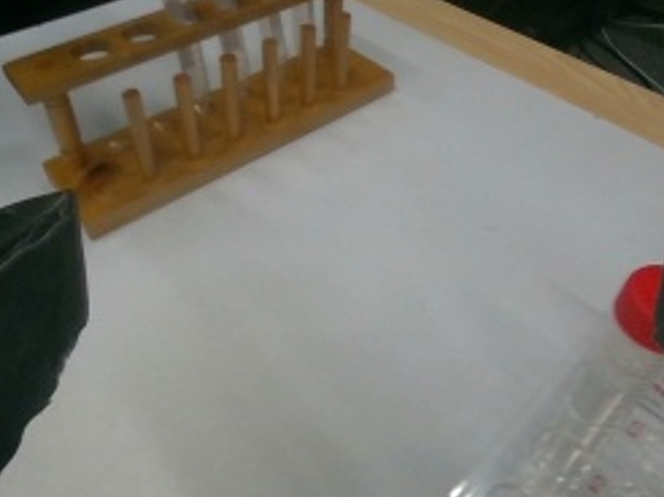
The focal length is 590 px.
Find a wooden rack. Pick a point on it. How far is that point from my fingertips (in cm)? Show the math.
Where the fingertips would meet: at (356, 215), depth ≈ 11.2 cm
Wooden rack: at (130, 171), depth ≈ 35.1 cm
Ahead = object depth - fingertip depth = 35.1 - 11.2 = 23.9 cm
Right of the fingertips ≈ -11.6 cm
Down from the fingertips ≈ -1.2 cm
Distance = √(ahead² + right² + down²) = √(23.9² + (-11.6)² + (-1.2)²) = 26.6 cm
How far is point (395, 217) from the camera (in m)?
0.34
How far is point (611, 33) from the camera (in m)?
1.77
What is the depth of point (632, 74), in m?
1.61
